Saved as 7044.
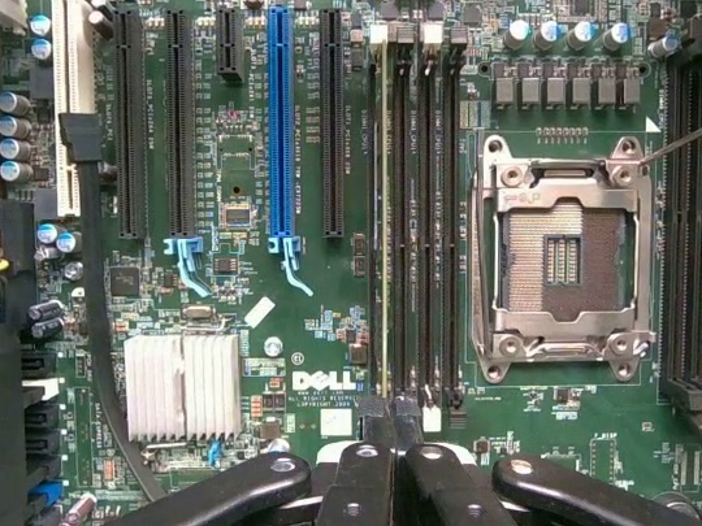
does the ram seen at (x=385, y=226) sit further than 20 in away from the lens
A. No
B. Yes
A
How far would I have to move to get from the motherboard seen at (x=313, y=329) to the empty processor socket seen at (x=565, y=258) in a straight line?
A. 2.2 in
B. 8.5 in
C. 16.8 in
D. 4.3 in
D
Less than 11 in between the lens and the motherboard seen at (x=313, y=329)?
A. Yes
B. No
A
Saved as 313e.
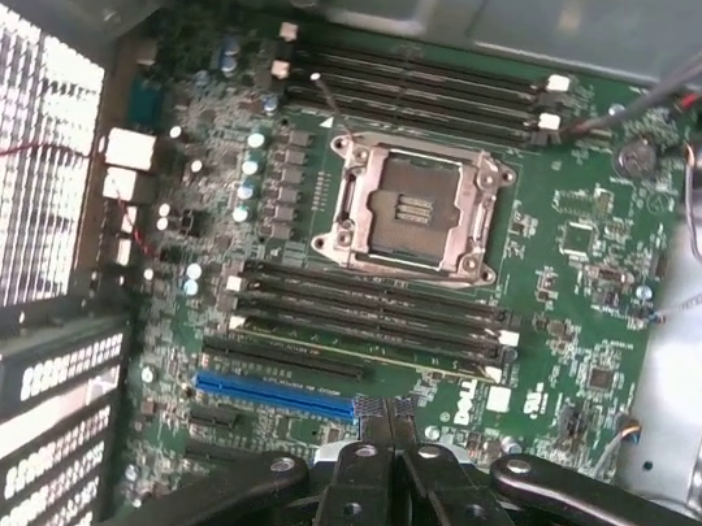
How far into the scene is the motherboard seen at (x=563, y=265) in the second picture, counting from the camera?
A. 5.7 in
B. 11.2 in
B
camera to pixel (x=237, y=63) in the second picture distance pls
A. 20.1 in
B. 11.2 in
B
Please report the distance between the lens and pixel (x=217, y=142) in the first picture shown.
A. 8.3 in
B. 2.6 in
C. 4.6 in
A
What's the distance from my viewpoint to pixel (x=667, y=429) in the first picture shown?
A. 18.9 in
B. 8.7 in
B
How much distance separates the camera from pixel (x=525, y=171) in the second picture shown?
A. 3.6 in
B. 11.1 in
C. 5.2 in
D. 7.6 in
B
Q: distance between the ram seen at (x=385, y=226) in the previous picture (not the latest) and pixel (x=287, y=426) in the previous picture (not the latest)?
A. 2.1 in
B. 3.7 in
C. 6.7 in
B
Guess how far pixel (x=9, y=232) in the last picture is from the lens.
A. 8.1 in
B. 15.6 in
A
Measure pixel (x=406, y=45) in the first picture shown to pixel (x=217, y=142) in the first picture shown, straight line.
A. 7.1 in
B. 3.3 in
B
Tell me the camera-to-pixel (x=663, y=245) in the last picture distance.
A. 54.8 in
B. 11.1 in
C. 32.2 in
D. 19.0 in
B
